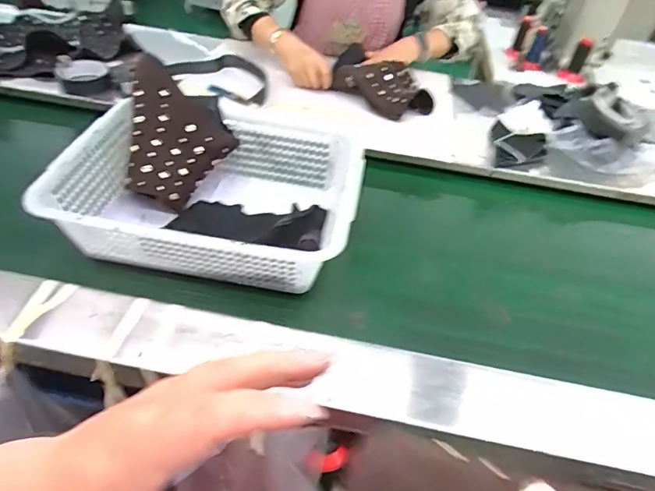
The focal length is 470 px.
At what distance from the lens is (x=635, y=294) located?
708 mm

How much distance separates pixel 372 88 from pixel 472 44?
0.360 meters

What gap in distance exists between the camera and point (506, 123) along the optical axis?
91.7cm

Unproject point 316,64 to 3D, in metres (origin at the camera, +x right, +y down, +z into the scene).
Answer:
(-0.022, -0.358, 0.919)

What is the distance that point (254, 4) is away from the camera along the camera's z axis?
3.340 feet

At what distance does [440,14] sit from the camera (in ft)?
3.598

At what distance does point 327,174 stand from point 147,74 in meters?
0.320

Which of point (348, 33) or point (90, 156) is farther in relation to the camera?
point (348, 33)

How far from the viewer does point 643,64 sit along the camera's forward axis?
123.6 centimetres

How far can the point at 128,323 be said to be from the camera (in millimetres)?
541

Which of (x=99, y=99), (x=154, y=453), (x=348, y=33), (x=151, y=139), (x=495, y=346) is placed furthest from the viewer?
(x=348, y=33)

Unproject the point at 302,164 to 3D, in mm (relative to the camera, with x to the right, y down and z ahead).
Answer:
(-41, -132, 760)

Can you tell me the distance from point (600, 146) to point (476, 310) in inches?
18.19

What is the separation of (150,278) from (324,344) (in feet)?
0.924

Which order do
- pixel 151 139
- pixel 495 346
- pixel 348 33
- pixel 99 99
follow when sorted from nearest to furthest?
pixel 495 346 < pixel 151 139 < pixel 99 99 < pixel 348 33

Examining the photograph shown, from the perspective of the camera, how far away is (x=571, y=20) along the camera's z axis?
1.194 m

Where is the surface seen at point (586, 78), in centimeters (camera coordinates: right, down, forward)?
(61.7, -39.8, 110.8)

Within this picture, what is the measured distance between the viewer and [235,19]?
40.13 inches

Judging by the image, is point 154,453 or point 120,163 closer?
point 154,453

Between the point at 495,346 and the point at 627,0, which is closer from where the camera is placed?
the point at 495,346

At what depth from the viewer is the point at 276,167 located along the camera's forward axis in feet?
2.524

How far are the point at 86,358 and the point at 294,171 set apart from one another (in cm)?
41.6

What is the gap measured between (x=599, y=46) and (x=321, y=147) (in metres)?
0.982
